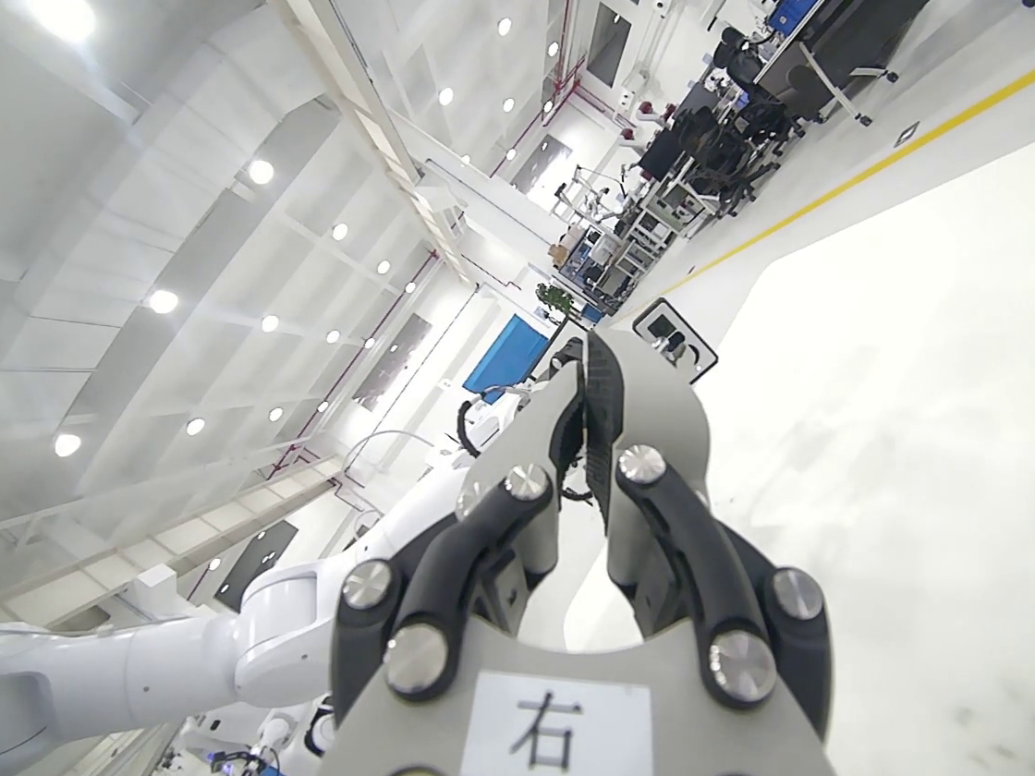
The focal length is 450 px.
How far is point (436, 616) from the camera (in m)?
0.063
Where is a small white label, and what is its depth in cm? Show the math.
Position in the image: (538, 733)
Edges: (469, 726), (651, 744)
Size in the image = sqrt((651 - 469)**2 + (744 - 726)**2) = 183 px
Actual size ~ 2.2 cm
Depth = focal length * actual size / size in the image = 450 * 2.2 / 183 = 5.4 cm
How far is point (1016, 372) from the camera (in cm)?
22.2
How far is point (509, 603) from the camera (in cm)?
8.2
